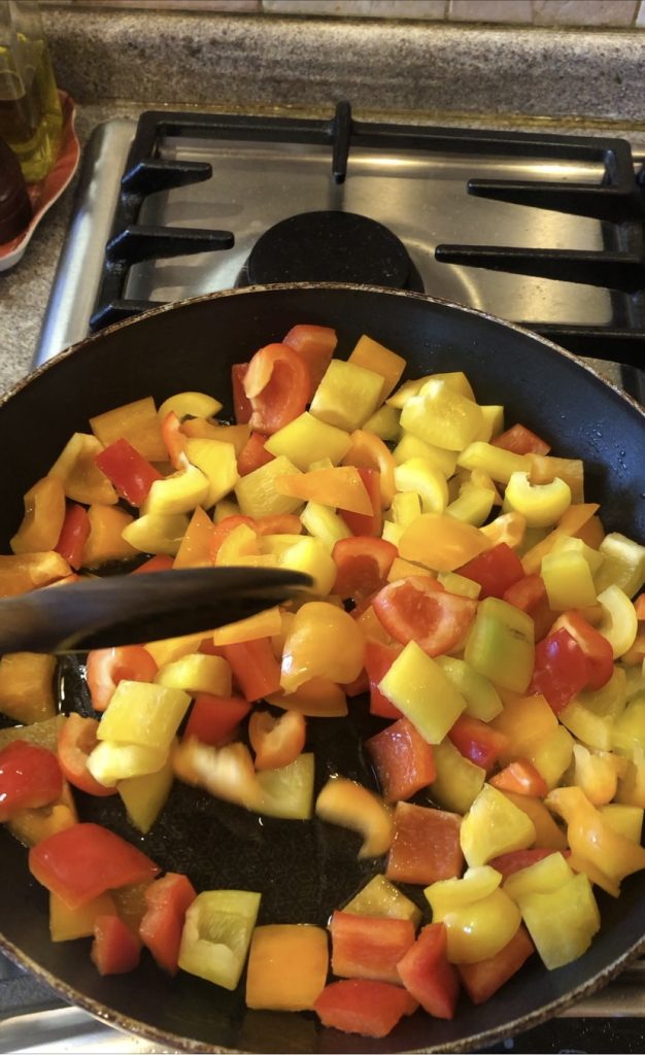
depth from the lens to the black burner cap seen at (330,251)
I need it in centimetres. 62.4
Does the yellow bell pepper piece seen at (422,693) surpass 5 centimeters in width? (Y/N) N.
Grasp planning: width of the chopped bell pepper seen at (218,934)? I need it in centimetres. 2.3
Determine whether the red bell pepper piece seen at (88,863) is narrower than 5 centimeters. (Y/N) Y.
